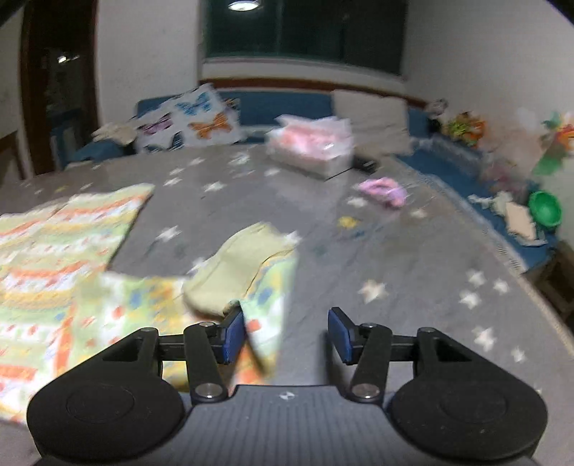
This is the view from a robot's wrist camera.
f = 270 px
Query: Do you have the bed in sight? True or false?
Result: True.
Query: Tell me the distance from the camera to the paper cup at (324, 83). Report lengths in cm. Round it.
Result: The camera can't see the paper cup from here.
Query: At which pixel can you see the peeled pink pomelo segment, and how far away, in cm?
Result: I can't see the peeled pink pomelo segment here.
